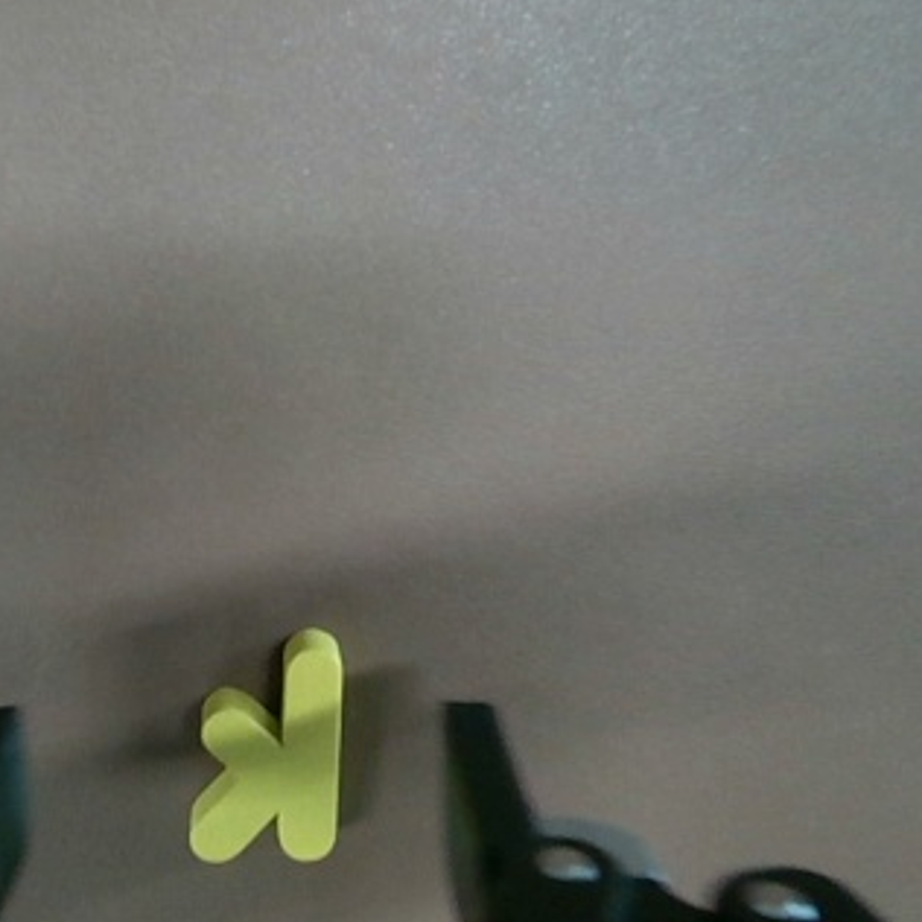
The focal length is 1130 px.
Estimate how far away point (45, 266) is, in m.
0.17
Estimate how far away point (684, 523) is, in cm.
17.5
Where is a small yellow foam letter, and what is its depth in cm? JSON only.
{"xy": [278, 777], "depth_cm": 17.1}
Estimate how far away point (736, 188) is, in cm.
17.0
